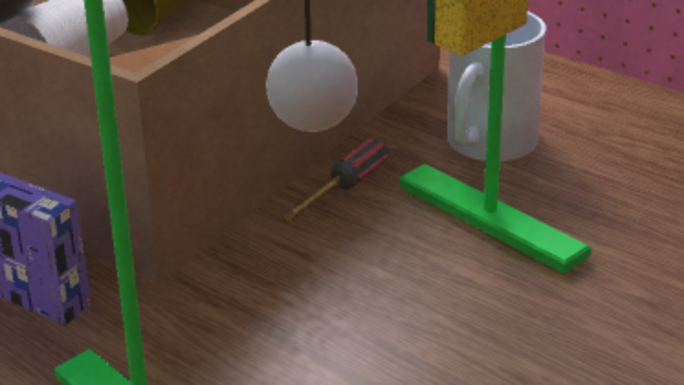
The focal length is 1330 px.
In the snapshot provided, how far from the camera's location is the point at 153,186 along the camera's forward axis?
0.929m

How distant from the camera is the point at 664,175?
108.9 centimetres

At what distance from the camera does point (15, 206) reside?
2.941ft

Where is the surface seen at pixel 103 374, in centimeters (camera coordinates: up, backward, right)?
(-12.1, -87.2, -15.7)

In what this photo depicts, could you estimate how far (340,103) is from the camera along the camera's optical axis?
0.808 meters

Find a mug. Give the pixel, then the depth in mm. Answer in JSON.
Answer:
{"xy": [516, 94], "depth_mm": 1077}

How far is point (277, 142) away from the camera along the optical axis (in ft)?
3.447

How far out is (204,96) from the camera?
0.948 metres

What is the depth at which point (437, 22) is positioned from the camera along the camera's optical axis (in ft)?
2.885

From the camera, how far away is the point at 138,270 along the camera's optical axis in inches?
38.52
